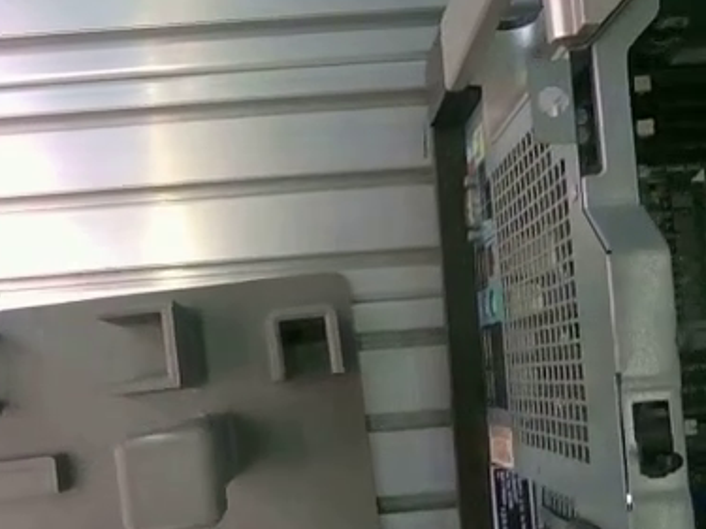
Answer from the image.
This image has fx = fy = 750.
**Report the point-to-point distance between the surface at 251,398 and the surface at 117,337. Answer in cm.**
6.9cm.

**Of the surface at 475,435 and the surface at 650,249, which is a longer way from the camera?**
The surface at 475,435.

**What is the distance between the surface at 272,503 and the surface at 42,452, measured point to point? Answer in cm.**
11.0cm.

